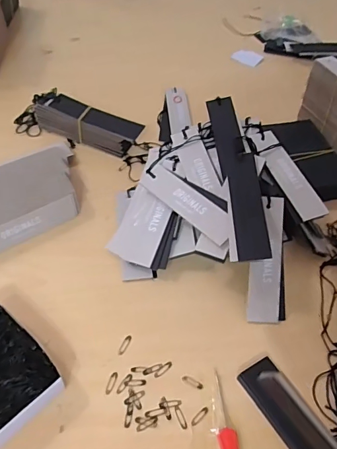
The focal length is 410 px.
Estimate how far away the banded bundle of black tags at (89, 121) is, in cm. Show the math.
Edges: (33, 103), (134, 142)
True size ≈ 14.6 cm
Apparent size = √((134 − 33)² + (142 − 103)²) = 108 px
Distance from the camera = focal length × true size ÷ apparent size = 410 × 14.6 ÷ 108 = 55.4 cm
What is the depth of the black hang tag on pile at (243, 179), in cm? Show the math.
Edges: (225, 97), (252, 260)
True size ≈ 17.9 cm
Apparent size = √((252 − 225)² + (260 − 97)²) = 165 px
Distance from the camera = focal length × true size ÷ apparent size = 410 × 17.9 ÷ 165 = 44.5 cm
